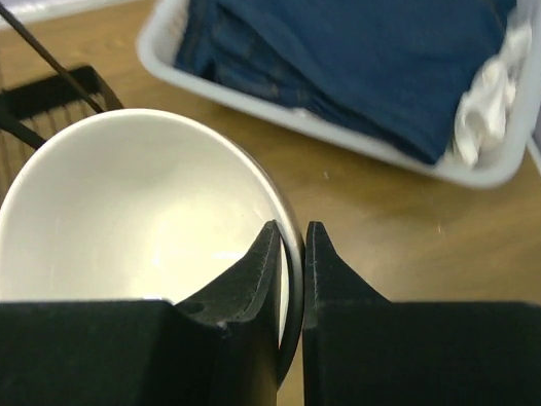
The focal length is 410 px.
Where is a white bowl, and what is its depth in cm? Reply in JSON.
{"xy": [137, 205], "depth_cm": 17.2}
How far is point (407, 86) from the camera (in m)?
0.33
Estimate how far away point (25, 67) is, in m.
0.48
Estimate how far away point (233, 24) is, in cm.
37.3
